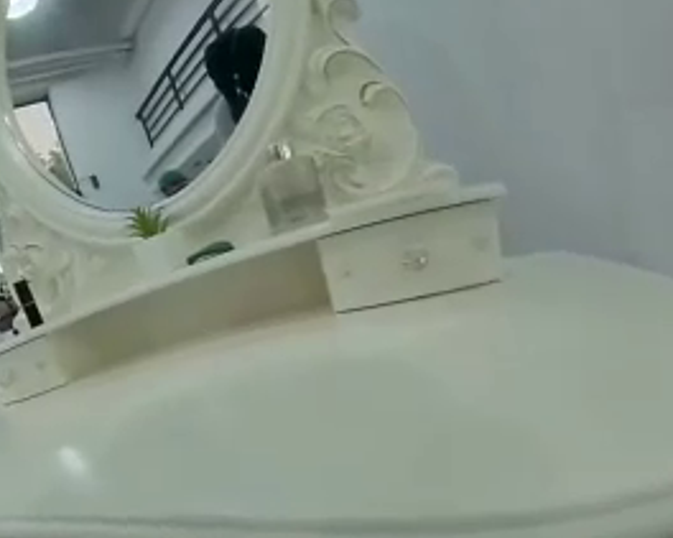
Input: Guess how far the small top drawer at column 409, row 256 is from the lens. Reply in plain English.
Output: 15.1 inches.
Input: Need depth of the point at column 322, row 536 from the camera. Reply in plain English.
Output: 4.1 inches or so.
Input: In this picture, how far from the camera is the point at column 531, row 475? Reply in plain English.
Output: Close to 4.4 inches.
